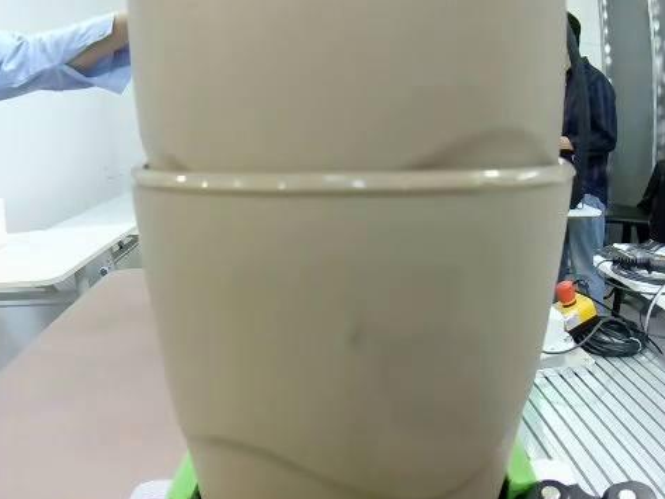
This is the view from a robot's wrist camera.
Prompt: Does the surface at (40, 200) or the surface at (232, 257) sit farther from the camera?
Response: The surface at (40, 200) sits farther back.

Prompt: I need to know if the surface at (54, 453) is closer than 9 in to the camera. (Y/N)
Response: N

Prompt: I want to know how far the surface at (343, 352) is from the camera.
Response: About 2.5 in.

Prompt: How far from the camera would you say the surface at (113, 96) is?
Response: 126.2 in or so.

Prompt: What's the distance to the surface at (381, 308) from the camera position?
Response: Approximately 2.4 in.

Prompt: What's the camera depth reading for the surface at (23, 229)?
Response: Depth: 81.7 in.

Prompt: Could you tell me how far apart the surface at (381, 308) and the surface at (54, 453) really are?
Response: Around 19.2 in.

